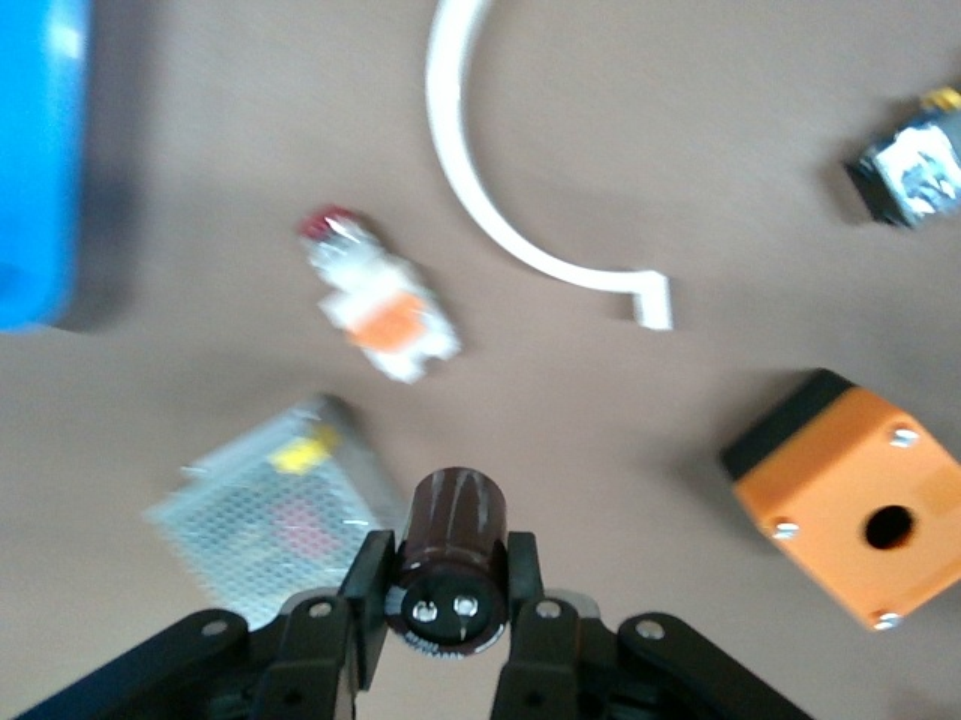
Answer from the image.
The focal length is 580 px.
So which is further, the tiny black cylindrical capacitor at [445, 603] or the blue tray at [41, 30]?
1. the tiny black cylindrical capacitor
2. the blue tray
2. the blue tray
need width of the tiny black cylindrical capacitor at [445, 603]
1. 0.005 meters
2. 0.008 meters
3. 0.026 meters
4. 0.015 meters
3. 0.026 meters
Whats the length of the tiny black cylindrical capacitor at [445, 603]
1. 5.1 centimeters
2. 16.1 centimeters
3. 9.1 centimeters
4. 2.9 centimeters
1. 5.1 centimeters
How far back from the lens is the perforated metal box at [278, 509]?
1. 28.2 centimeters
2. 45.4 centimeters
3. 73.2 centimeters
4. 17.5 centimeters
1. 28.2 centimeters
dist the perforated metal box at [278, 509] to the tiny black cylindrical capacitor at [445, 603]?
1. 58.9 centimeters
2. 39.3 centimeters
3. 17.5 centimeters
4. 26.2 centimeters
3. 17.5 centimeters
